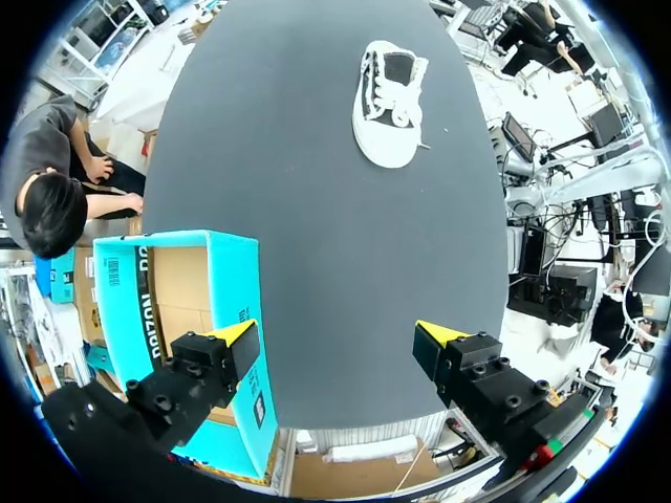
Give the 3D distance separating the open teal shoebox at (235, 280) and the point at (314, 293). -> 13.1 cm
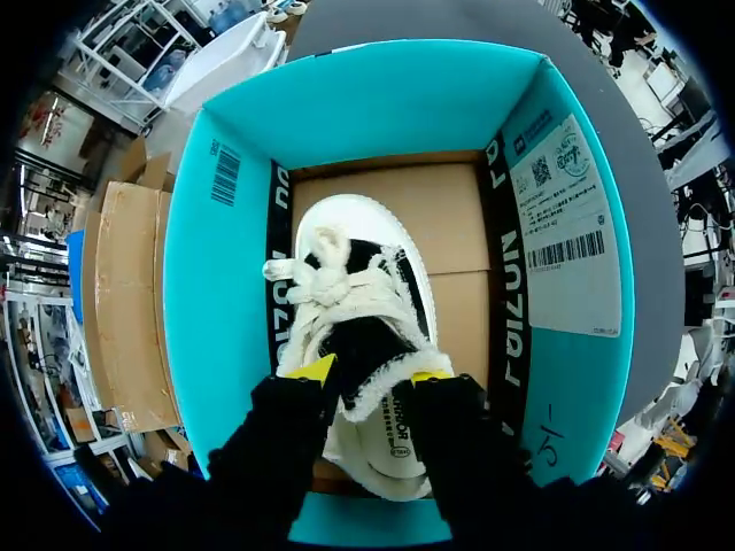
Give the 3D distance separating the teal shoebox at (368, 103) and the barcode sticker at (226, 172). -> 10.5 cm
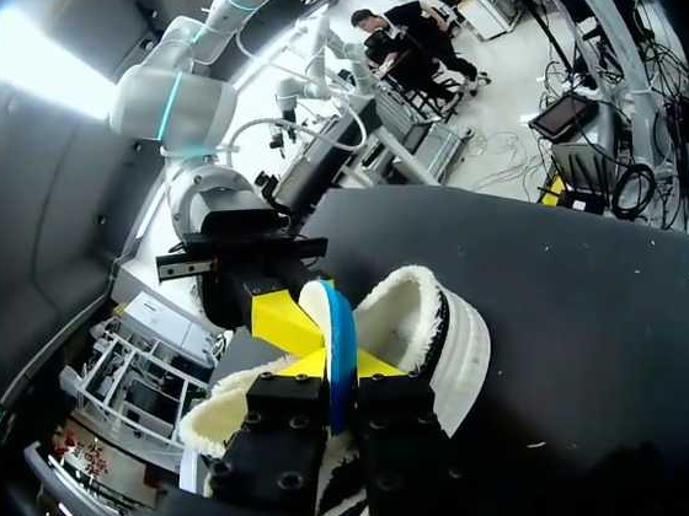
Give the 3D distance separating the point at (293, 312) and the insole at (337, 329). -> 3.0 cm
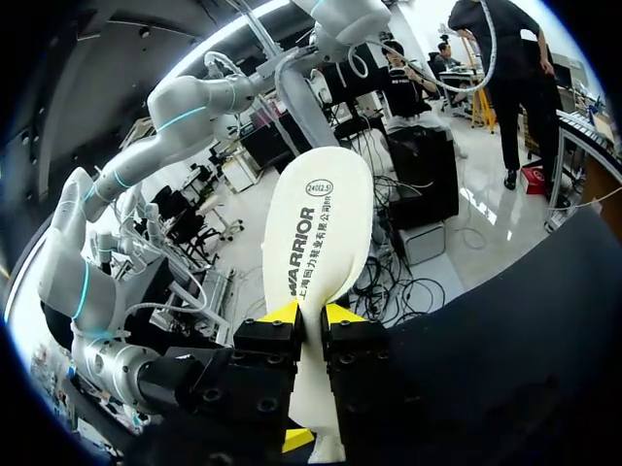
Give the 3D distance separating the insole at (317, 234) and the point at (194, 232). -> 256.8 cm
